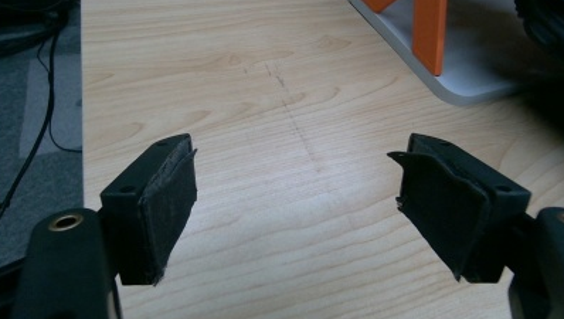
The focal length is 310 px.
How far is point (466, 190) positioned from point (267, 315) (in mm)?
128

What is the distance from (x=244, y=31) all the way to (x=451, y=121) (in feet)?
0.70

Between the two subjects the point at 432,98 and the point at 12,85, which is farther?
the point at 12,85

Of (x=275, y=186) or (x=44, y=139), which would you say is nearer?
(x=275, y=186)

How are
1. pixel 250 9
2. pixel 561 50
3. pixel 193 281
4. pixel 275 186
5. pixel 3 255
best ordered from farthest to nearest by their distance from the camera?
pixel 3 255 → pixel 250 9 → pixel 561 50 → pixel 275 186 → pixel 193 281

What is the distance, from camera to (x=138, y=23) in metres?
0.30

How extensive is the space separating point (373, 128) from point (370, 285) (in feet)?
0.41

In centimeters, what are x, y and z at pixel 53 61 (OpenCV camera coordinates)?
(-87.8, -37.5, 116.6)

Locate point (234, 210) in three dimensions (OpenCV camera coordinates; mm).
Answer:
(-31, 33, 198)

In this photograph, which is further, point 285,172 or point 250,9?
point 250,9

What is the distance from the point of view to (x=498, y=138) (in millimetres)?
263

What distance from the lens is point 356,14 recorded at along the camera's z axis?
0.35 m

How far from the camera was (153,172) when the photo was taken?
0.266 ft

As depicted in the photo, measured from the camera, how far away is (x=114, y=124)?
0.23 meters

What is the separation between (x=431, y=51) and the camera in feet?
0.92

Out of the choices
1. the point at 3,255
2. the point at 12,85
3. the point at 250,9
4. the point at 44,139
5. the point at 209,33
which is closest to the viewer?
the point at 209,33

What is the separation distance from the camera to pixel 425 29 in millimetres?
280

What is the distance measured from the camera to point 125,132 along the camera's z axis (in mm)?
224

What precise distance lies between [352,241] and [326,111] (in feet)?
0.37

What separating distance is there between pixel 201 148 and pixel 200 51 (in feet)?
0.37

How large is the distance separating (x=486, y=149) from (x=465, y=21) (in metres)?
0.18

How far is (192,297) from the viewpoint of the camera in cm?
16.6

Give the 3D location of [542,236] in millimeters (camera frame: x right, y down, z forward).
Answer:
(55, 16, 65)
